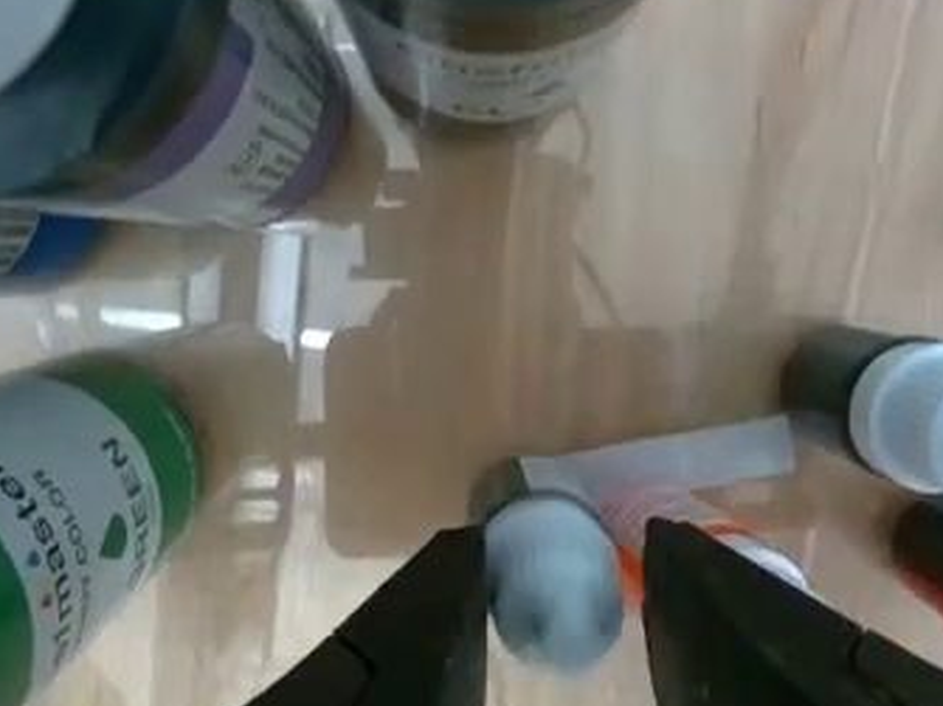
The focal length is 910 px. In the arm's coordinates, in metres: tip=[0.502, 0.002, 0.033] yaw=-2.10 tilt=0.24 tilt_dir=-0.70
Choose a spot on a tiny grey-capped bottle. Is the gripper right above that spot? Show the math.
Tiny grey-capped bottle: at (547, 583)
Spot straight below the gripper: (556, 544)
Offset right in the image ≈ -0.003 m
Offset up in the image ≈ -0.001 m
Image right, in the arm's axes = (cos(yaw), sin(yaw)) = (cos(-2.10), sin(-2.10)) = (-0.505, -0.863)
Image up, in the arm's axes = (-sin(yaw), cos(yaw)) = (0.863, -0.505)
Move = offset right × image right + offset up × image up = -0.003 × (-0.505, -0.863) + (-0.001) × (0.863, -0.505) = (0.001, 0.003) m
Goal = tip + move = (0.502, 0.002) + (0.001, 0.003) = (0.503, 0.005) m
Length of the move = √(0.001² + 0.003²) = 0.003 m
Lined up (within 0.02 m)? 0.003 < 0.02, so yes
